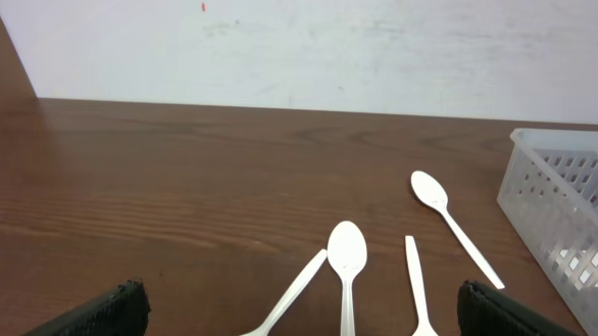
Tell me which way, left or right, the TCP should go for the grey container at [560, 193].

right

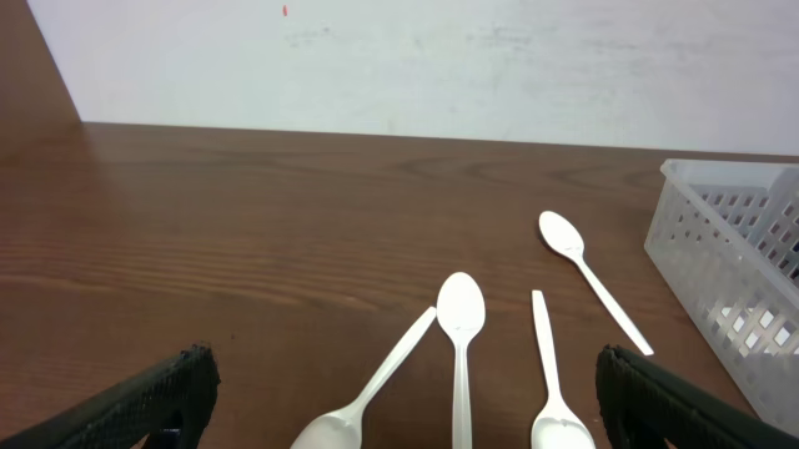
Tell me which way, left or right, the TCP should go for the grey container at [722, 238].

right

